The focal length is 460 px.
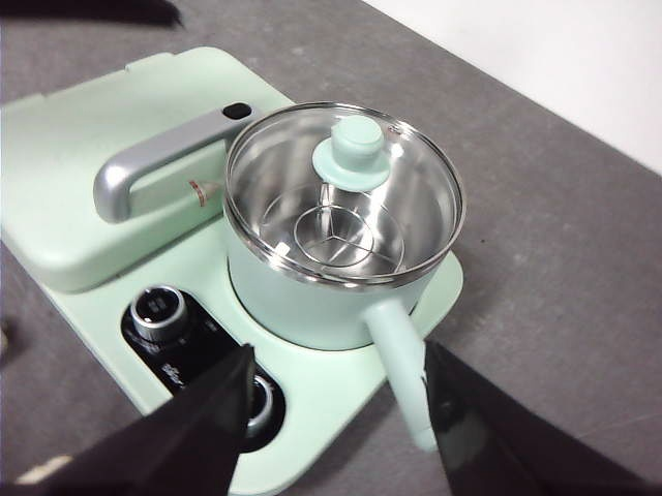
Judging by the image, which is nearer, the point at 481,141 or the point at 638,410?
the point at 638,410

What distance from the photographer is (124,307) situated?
319 millimetres

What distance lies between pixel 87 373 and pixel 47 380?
1.03 inches

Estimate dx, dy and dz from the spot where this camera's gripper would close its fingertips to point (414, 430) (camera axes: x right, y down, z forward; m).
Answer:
(0.039, 0.068, 0.126)

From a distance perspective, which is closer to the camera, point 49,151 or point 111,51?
point 49,151

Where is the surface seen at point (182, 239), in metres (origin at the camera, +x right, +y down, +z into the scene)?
(-0.121, -0.006, 0.361)

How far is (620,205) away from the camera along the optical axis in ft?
1.83

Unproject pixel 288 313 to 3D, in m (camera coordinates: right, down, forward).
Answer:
(-0.032, 0.042, 0.294)

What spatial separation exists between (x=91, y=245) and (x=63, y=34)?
16.75 inches

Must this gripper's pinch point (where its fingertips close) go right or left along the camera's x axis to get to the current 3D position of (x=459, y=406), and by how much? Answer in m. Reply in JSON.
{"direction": "right", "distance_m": 0.023}

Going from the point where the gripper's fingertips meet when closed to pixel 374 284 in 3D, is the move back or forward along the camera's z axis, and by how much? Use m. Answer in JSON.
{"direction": "forward", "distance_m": 0.141}

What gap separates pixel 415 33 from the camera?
0.73 meters

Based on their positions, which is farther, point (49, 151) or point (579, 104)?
point (579, 104)

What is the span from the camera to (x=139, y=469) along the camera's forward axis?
6.9 centimetres

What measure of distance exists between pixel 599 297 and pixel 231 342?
0.36 meters

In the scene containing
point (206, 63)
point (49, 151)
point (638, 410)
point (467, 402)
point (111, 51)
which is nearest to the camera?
point (467, 402)

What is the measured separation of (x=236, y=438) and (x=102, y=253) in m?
0.25

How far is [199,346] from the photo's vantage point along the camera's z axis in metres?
0.31

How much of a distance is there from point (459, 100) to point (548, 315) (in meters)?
0.33

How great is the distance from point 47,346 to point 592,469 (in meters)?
0.38

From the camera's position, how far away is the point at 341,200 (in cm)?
33.2

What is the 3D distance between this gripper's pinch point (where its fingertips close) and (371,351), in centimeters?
21.3

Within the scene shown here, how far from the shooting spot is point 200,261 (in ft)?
1.16

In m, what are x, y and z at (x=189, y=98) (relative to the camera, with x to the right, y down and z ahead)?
(-0.131, -0.130, 0.411)

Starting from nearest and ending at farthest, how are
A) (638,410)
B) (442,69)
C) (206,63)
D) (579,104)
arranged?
(638,410), (206,63), (579,104), (442,69)

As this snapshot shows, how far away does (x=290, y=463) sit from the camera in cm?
27.7

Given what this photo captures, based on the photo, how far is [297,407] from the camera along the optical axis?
11.74 inches
